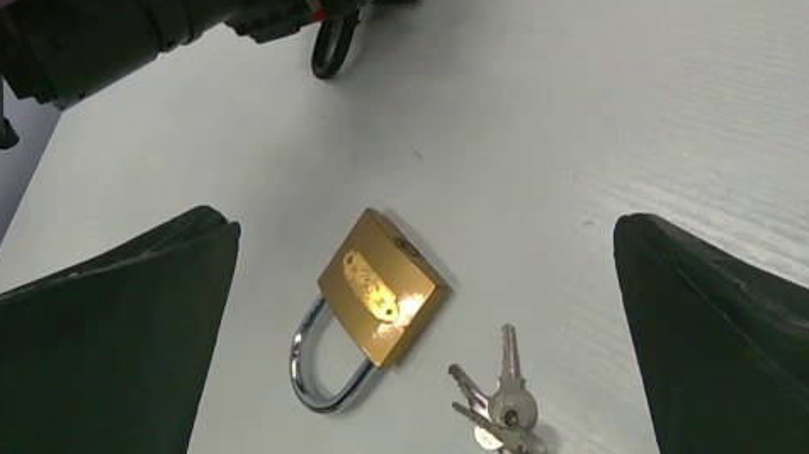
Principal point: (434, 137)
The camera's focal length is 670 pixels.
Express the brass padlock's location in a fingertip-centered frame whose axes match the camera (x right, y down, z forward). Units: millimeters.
(-22, 55, 172)
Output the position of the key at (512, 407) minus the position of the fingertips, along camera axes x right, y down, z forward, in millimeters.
(35, 93, 125)
